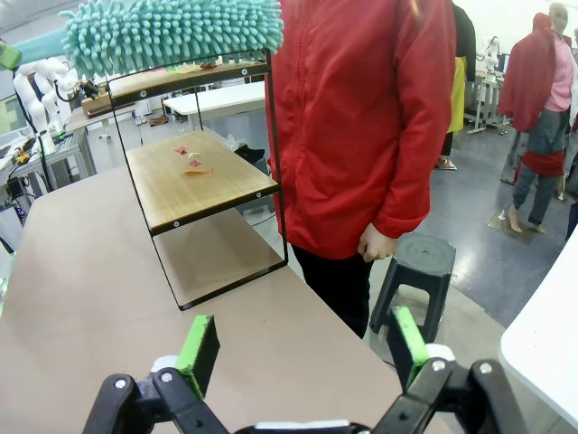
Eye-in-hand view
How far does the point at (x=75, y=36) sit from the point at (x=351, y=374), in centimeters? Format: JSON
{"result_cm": 53.3}

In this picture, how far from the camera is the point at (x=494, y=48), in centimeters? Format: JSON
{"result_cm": 326.6}

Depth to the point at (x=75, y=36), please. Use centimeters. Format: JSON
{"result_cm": 26.3}

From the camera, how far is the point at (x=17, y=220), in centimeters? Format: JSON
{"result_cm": 186.1}

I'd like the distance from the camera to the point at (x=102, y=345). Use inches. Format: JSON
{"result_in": 17.1}

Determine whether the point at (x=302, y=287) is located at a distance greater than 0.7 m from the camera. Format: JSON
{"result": false}

